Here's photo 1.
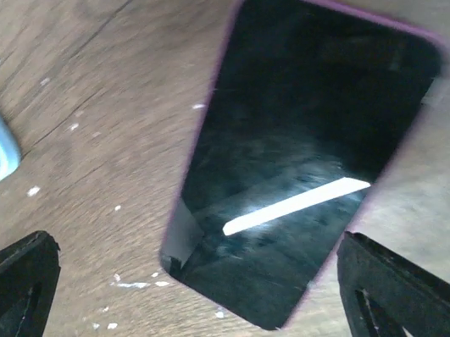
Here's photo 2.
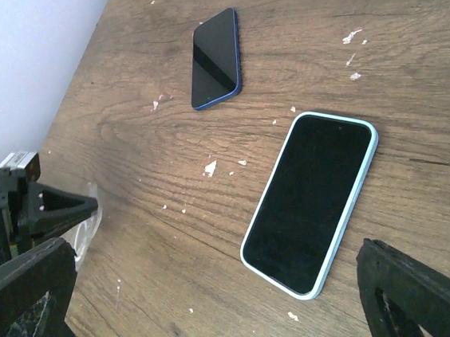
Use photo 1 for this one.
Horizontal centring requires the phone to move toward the left.
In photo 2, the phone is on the right.
